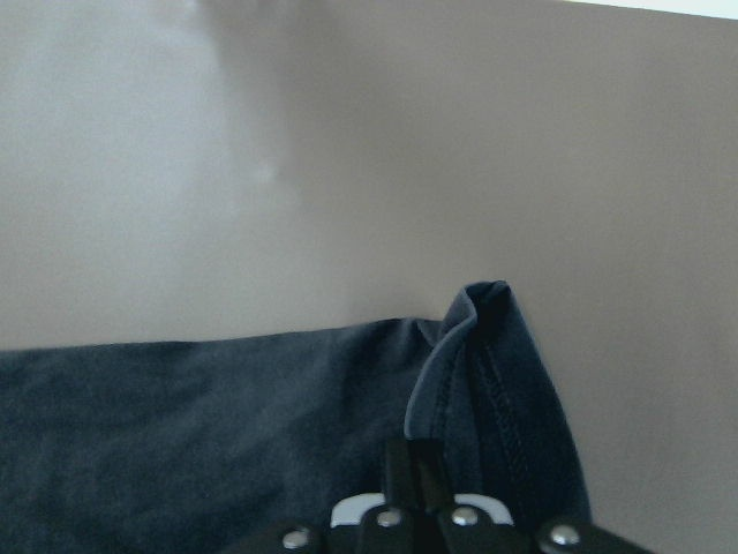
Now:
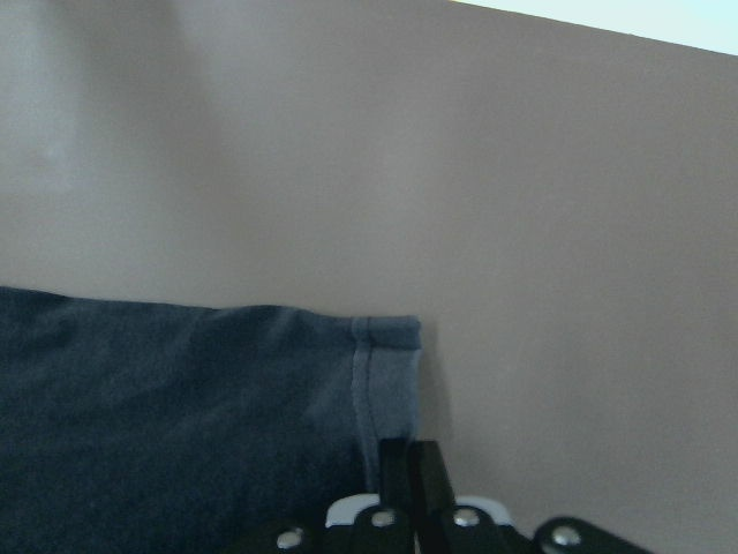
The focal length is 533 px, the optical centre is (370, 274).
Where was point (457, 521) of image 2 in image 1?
on the gripper
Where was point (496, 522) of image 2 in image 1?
on the gripper
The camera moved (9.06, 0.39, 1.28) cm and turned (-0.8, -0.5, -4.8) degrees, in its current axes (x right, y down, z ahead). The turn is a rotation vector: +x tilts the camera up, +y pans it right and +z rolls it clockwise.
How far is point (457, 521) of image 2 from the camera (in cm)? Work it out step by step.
In image 1: it moves with the camera, so can't triangulate
Estimated depth ≈ 10.8 cm
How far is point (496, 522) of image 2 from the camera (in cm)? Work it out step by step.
In image 1: it moves with the camera, so can't triangulate
Estimated depth ≈ 11.0 cm
